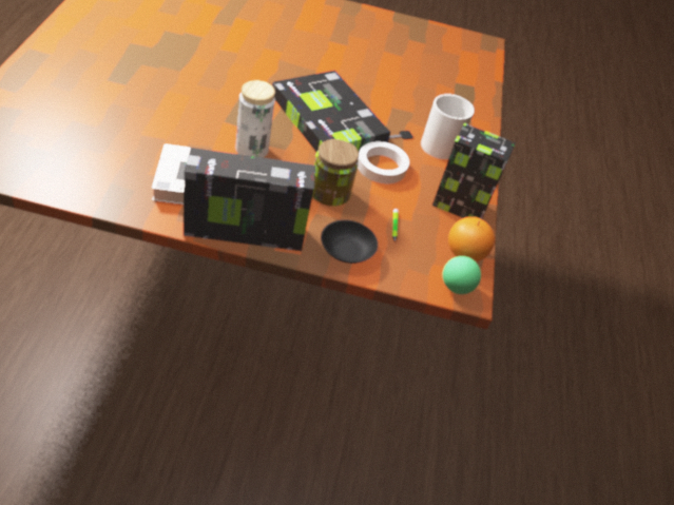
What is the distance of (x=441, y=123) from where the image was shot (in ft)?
4.899

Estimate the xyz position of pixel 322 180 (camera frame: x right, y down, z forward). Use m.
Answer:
(-0.027, -0.133, 1.349)

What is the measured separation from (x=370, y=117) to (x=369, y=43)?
1.192 feet

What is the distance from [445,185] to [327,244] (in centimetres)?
26.8

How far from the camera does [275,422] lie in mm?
1984

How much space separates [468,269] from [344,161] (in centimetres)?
29.7

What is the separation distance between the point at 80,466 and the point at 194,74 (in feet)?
3.303

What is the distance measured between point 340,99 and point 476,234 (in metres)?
0.473

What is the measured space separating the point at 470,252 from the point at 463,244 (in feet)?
0.067

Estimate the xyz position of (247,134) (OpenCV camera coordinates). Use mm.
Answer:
(-173, -228, 1397)

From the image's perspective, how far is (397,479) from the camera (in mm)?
1931

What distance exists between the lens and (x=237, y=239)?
128.0 cm

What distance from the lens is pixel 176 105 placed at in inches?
60.00

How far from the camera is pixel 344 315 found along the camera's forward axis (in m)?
2.279

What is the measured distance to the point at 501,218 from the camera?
8.929 feet

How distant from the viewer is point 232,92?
5.216 ft

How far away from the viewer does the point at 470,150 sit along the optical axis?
132.5 centimetres

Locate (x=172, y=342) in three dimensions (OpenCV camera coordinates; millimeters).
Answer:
(-478, 261, 2104)
